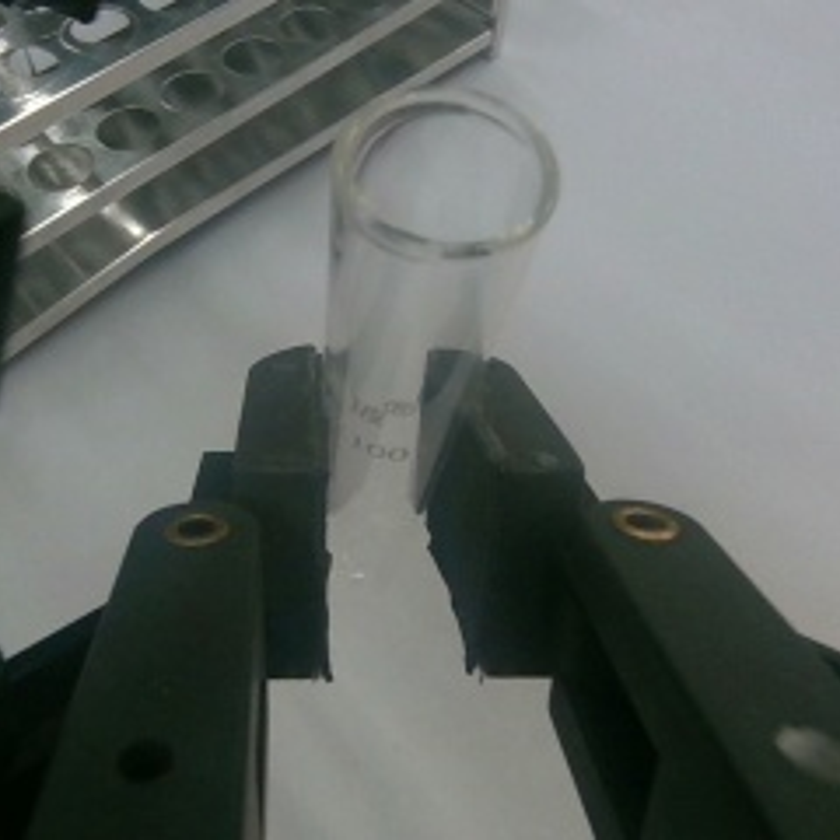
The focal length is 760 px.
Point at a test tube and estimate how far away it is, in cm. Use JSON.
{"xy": [442, 159], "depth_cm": 7.4}
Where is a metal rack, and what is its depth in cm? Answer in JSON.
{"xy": [127, 113], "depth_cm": 21.6}
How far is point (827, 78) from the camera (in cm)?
28.5
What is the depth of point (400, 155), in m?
0.073
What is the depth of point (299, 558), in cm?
7.9
